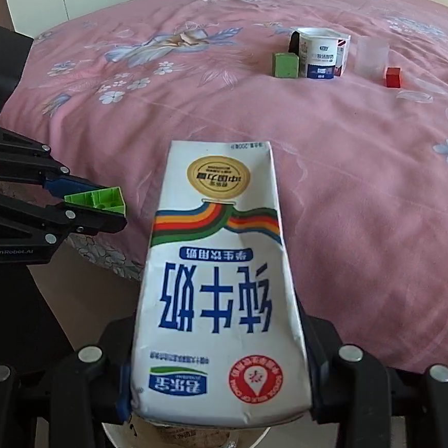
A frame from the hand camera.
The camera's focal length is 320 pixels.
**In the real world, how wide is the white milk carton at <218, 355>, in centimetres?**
~4.6 cm.

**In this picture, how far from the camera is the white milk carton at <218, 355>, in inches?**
~3.1 in.

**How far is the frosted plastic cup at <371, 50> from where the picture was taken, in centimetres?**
~35.7 cm.

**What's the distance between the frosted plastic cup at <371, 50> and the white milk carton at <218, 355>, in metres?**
~0.444 m.

